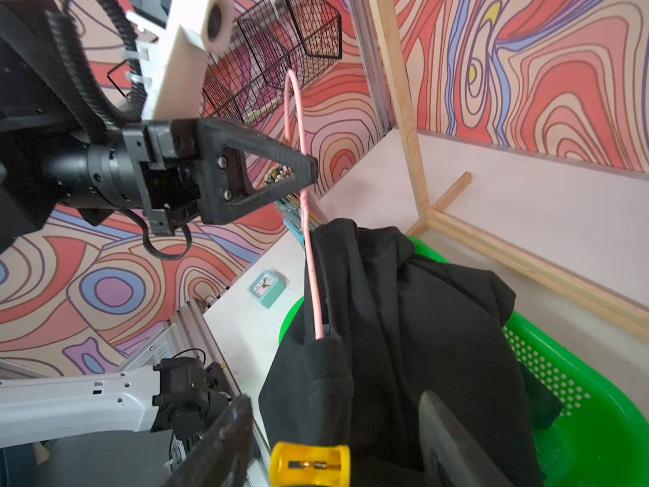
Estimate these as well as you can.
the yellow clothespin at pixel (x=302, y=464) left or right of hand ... Left
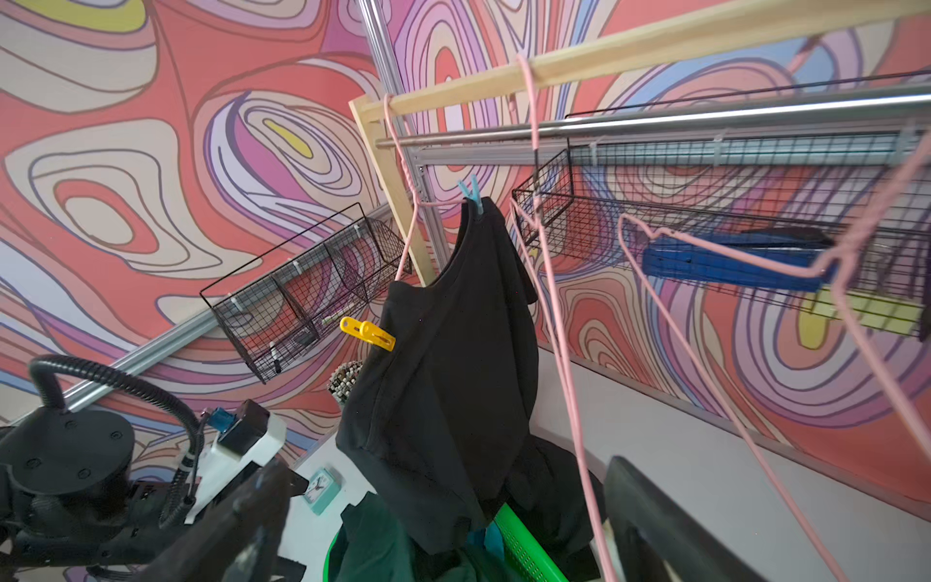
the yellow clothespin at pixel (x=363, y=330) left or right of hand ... Left
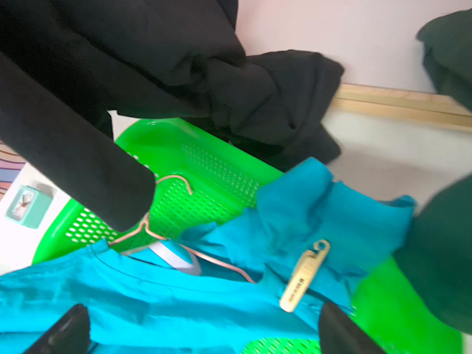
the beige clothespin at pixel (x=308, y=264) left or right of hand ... Right
